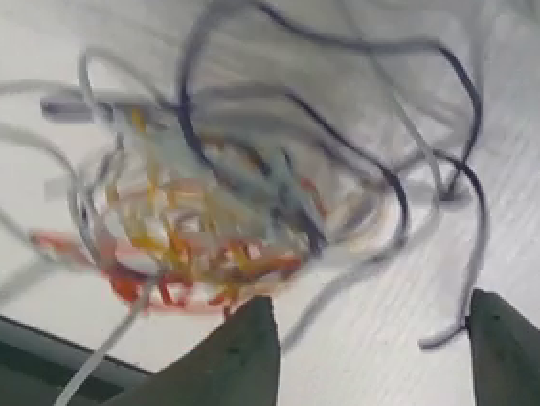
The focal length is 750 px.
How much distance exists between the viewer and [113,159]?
22.1 centimetres

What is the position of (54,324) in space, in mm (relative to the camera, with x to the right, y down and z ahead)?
(-80, 46, 296)

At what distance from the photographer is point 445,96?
170mm

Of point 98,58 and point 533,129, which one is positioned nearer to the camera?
point 533,129

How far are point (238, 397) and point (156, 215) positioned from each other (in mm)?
120

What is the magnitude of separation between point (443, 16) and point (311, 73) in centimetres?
3.6

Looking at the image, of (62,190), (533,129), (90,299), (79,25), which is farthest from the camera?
(90,299)

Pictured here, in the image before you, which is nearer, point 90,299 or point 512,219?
point 512,219

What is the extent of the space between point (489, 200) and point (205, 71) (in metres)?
0.078

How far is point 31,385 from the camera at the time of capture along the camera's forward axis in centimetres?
33.3

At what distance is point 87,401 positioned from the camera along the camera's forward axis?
32.8 cm

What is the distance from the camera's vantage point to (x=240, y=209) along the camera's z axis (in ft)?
0.679

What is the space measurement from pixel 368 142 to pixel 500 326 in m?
0.078

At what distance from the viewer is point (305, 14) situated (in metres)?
0.169

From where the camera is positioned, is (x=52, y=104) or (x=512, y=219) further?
(x=52, y=104)

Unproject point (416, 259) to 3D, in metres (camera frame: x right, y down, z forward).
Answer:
(0.042, 0.016, 0.208)

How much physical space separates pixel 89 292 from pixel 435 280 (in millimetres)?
127

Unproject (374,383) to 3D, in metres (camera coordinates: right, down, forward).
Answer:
(0.036, 0.063, 0.256)

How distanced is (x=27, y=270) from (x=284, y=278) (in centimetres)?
10.1

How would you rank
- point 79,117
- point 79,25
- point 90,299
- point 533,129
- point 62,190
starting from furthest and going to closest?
1. point 90,299
2. point 62,190
3. point 79,117
4. point 79,25
5. point 533,129

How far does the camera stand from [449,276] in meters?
0.209

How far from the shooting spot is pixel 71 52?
20.0cm

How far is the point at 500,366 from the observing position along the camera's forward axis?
0.110 meters
